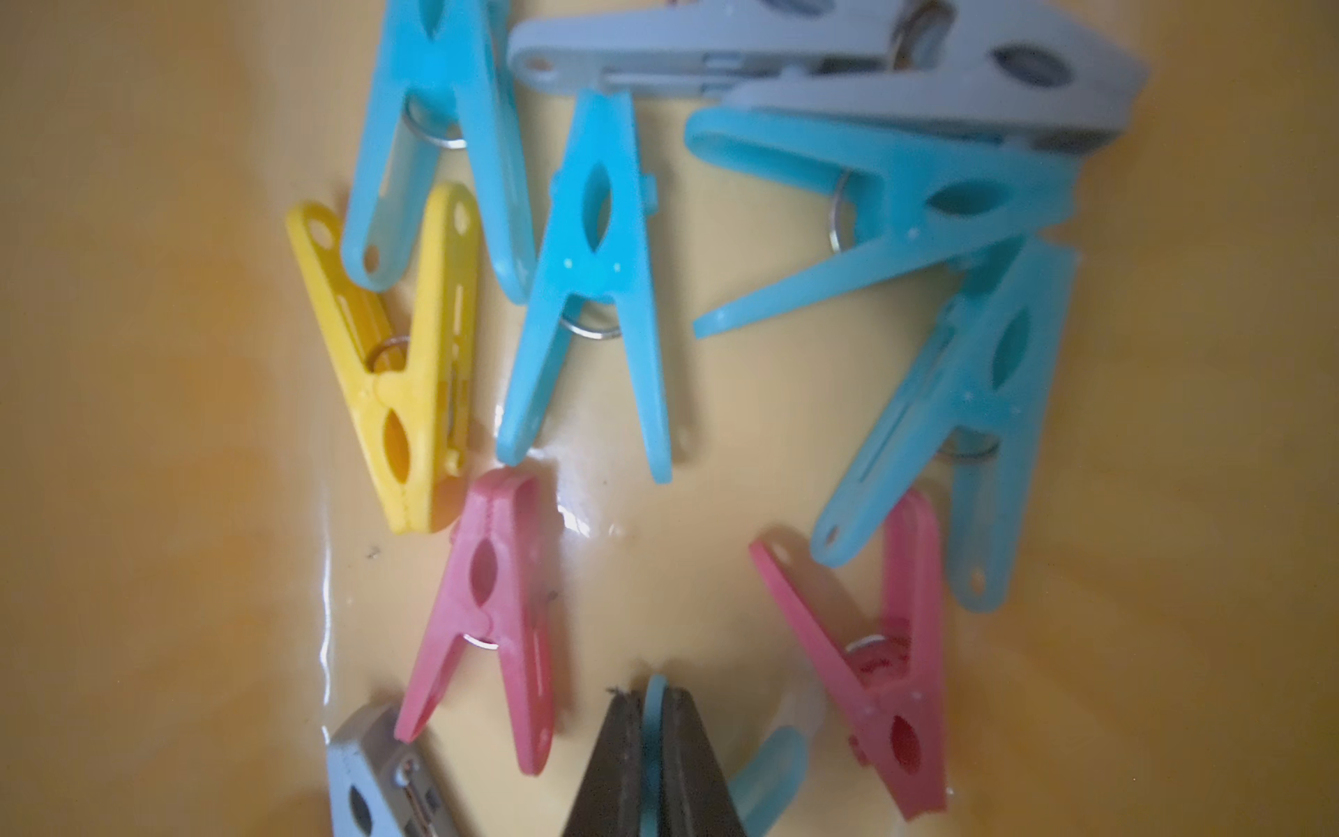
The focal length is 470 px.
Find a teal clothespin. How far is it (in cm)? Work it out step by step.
Pixel: (439, 79)
Endpoints: (362, 138), (522, 152)
Size in pixels = √((522 − 362)² + (152 − 138)²) = 161 px
Physical size ≈ 2.4 cm
Distance = focal length × physical size ÷ size in pixels = 470 × 2.4 ÷ 161 = 7.0 cm
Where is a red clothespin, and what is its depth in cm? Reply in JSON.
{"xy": [881, 678], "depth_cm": 8.3}
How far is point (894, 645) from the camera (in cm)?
8.6
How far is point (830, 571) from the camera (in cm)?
8.8
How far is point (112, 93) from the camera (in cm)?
6.3
